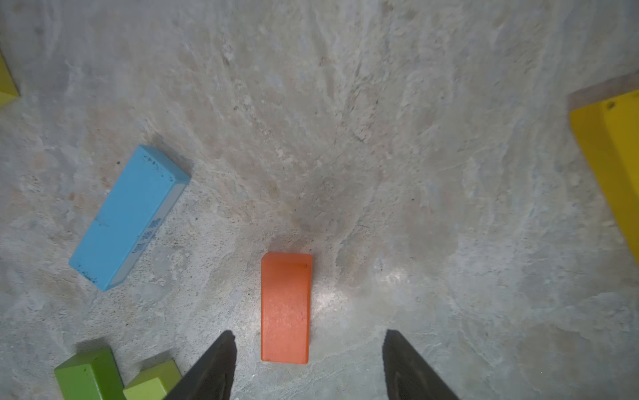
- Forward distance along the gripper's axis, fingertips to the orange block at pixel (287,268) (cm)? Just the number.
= 4.0
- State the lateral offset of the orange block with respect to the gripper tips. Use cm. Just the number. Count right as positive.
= -1.4
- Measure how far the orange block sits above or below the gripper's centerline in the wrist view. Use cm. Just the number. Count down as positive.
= -0.2
